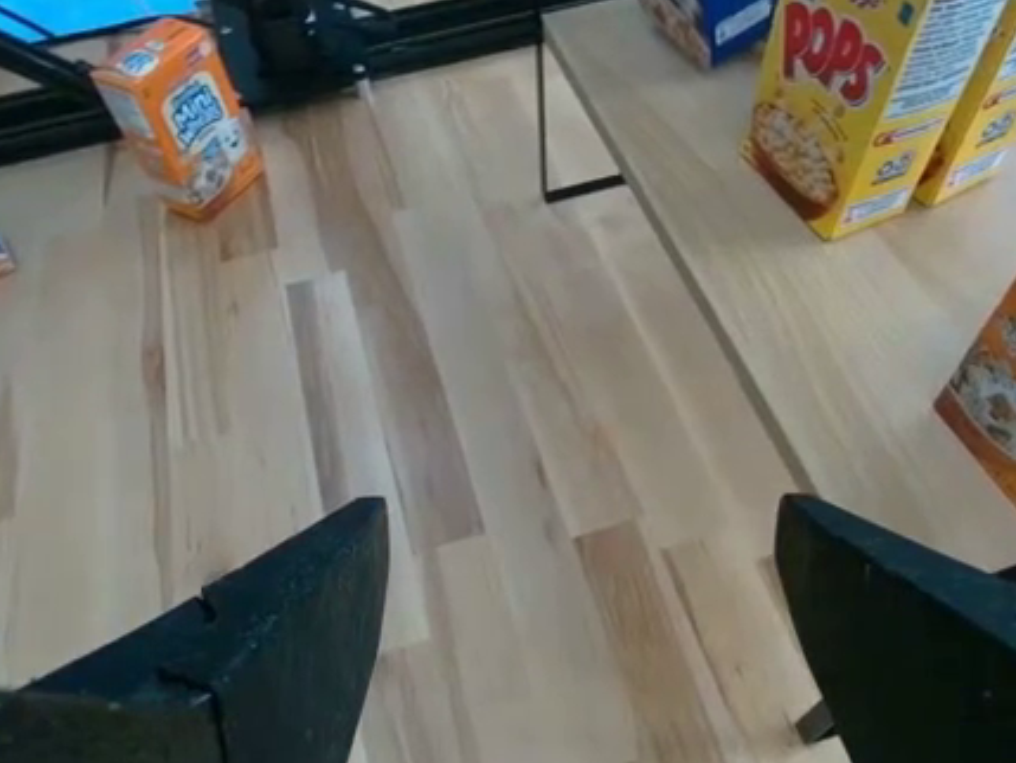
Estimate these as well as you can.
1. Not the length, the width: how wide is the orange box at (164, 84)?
8.4 centimeters
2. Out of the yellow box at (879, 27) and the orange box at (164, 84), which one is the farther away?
the orange box
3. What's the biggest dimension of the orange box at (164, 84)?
12.6 centimeters
